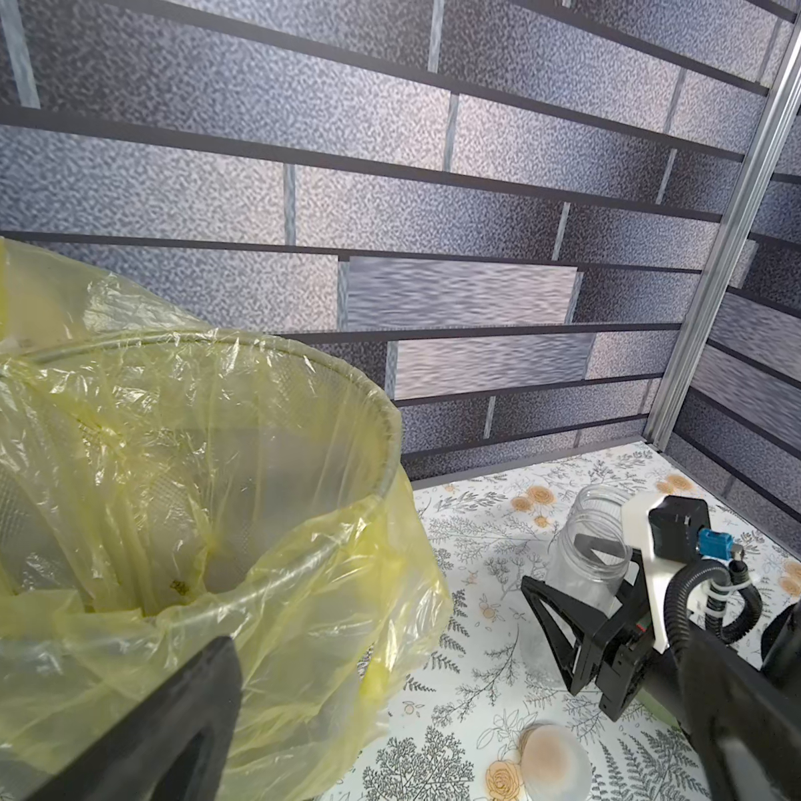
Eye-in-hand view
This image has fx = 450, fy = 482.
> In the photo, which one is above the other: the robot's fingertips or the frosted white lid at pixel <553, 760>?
The robot's fingertips
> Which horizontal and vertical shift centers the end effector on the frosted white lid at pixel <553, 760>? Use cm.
Right by 8.1 centimetres and down by 33.3 centimetres
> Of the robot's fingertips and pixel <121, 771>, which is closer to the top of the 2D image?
The robot's fingertips
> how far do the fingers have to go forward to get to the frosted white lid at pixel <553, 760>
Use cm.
~14.4 centimetres
